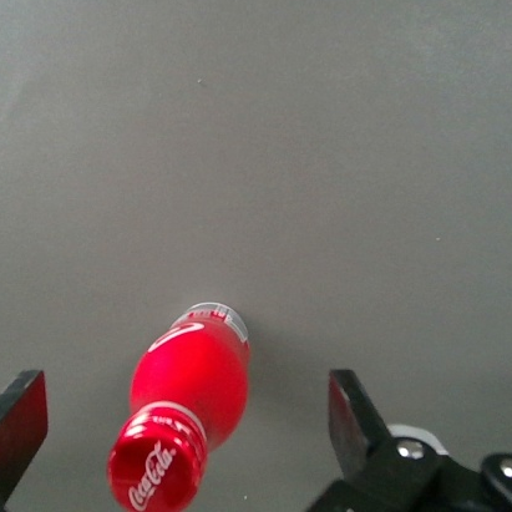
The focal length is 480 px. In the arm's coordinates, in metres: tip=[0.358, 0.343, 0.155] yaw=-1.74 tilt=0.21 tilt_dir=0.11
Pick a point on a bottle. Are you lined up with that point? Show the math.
Bottle: pixel (183, 411)
Where the gripper would land: (189, 363)
Error right in the picture ~ 0.002 m
Error up in the picture ~ -0.008 m
Picture right, in the arm's axes = (cos(yaw), sin(yaw)) = (cos(-1.74), sin(-1.74)) = (-0.168, -0.986)
Picture up, in the arm's axes = (-sin(yaw), cos(yaw)) = (0.986, -0.168)
Move = error right * picture right + error up * picture up = 0.002 * (-0.168, -0.986) + (-0.008) * (0.986, -0.168) = (-0.008, -0.001) m
Goal = tip + move = (0.358, 0.343) + (-0.008, -0.001) = (0.350, 0.342) m
Distance to move = sqrt((-0.008)**2 + (-0.001)**2) = 0.008 m
Lined up (within 0.02 m)? 0.008 < 0.02, so yes
